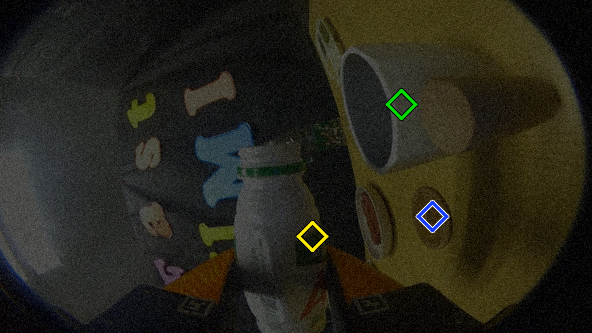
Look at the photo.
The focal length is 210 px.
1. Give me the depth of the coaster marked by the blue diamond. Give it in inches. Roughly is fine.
7 in.
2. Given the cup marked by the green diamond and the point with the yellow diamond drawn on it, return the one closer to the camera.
The cup marked by the green diamond.
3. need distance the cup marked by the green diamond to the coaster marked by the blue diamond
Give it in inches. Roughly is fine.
7 in.
